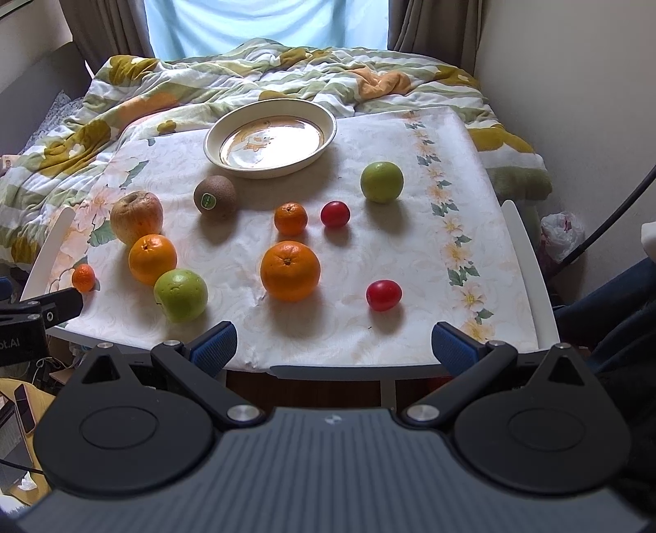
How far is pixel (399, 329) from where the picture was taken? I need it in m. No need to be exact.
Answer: 0.28 metres
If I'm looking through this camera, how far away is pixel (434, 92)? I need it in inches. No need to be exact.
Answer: 36 inches
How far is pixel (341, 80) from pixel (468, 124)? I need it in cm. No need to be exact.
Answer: 41 centimetres
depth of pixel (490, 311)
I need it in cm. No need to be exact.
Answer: 28 centimetres
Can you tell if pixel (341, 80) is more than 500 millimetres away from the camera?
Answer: Yes
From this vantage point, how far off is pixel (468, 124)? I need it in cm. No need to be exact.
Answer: 81 centimetres
